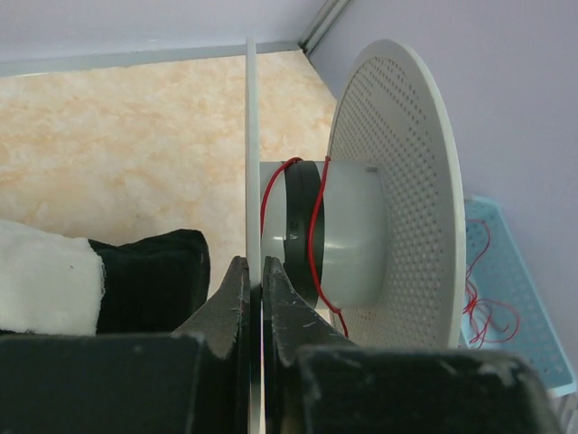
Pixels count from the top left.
pixel <277, 102> distance from viewpoint	24.9 inches
nearer the camera, pixel <117, 229> or the spool seen at <398, 181>	The spool seen at <398, 181>
pixel <172, 146> distance from lens	18.9 inches
Euclidean distance the spool seen at <398, 181> to pixel <255, 183>	2.9 inches
which farther pixel <255, 183> vs pixel <85, 115>	Pixel <85, 115>
pixel <52, 44> depth value	17.6 inches
lens-to-pixel <159, 130> distance	18.9 inches
